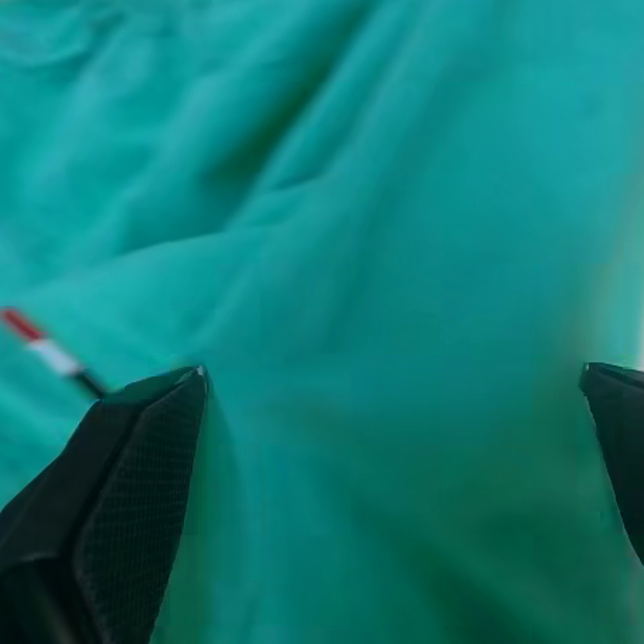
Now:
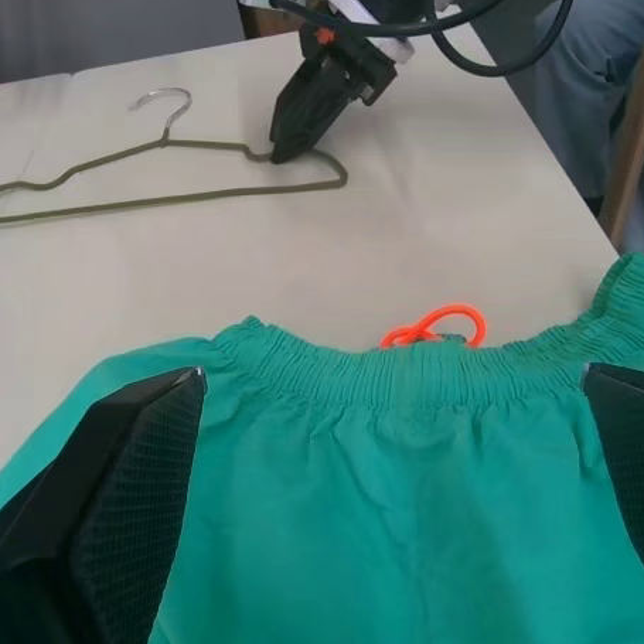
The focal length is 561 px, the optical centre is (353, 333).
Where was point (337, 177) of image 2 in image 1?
out of view
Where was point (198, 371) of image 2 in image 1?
on the gripper
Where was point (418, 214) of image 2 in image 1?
out of view
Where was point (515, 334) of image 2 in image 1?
out of view
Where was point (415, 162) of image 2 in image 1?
out of view
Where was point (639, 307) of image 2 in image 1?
out of view
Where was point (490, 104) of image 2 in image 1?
out of view
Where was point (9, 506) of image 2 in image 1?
on the gripper
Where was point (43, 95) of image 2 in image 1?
out of view
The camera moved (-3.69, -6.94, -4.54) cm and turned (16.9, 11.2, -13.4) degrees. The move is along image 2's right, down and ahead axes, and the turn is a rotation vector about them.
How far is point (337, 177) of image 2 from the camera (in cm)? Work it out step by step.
In image 1: out of view, so can't triangulate
Depth by eye ≈ 36.1 cm
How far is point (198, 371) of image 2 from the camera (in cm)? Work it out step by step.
In image 1: it moves with the camera, so can't triangulate
Depth by eye ≈ 10.4 cm
